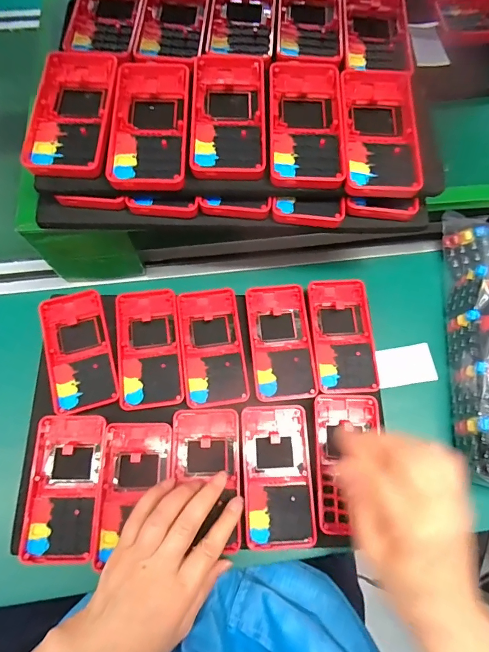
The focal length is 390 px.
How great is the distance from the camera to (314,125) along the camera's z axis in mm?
353

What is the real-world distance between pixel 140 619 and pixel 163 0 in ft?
1.85

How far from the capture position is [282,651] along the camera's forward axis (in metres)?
0.35

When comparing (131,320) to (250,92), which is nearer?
(250,92)

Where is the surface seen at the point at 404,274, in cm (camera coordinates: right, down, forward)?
(19.7, -6.3, 48.3)

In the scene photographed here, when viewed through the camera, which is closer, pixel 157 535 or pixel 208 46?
pixel 157 535

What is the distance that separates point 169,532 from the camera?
0.990ft

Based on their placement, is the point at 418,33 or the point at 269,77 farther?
the point at 418,33

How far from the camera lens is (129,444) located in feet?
1.20

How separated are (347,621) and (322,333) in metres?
0.32

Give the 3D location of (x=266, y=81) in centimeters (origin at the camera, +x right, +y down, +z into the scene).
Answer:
(2.0, -21.5, 34.5)

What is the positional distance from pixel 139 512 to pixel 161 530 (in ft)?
0.09

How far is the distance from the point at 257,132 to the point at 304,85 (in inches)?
2.85

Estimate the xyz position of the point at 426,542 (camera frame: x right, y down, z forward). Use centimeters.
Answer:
(11.7, 14.0, 25.2)

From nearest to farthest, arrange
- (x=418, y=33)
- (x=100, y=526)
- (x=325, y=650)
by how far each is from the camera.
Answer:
(x=100, y=526) → (x=325, y=650) → (x=418, y=33)

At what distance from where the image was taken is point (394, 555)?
0.852ft

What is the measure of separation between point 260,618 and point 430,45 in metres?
0.61

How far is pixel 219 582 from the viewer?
1.219ft

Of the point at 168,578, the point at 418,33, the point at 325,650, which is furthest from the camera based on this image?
the point at 418,33

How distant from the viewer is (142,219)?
34.2cm

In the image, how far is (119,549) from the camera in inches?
12.32

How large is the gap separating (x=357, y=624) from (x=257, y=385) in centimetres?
30.1

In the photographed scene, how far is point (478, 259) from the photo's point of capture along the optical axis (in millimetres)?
438
